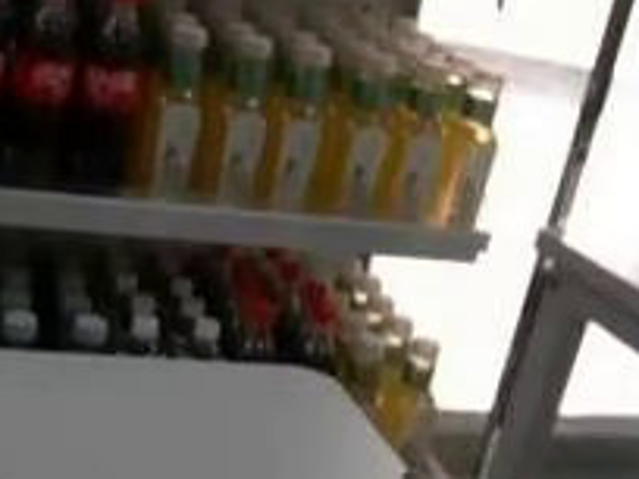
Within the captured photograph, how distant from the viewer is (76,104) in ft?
3.565

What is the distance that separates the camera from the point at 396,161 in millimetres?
1232

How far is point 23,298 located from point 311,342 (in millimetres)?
343

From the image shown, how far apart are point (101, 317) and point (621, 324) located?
0.549 meters

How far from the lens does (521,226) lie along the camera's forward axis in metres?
2.042

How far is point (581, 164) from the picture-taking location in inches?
47.90

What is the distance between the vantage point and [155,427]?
0.530m

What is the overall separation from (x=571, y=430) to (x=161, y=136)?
1.580 metres

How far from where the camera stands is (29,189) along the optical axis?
1.069 m

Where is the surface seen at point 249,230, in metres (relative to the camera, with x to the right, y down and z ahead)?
(-0.083, -0.010, 1.167)

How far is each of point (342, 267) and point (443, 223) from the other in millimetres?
255

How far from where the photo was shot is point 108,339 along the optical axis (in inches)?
46.04

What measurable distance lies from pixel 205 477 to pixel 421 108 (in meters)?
0.798

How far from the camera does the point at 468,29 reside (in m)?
1.561

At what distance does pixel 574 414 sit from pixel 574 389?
0.207ft

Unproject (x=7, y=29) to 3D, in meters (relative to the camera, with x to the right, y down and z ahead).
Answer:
(-0.322, -0.216, 1.043)

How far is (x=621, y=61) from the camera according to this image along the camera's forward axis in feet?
6.824

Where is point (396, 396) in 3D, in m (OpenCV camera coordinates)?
(0.091, 0.196, 1.313)
